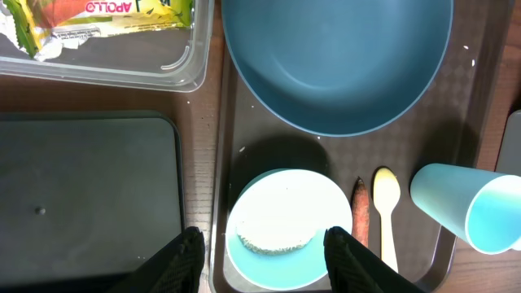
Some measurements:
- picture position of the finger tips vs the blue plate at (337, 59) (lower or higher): Lower
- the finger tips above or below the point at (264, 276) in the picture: Above
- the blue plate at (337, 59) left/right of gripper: Right
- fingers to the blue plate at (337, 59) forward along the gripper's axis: 8 in
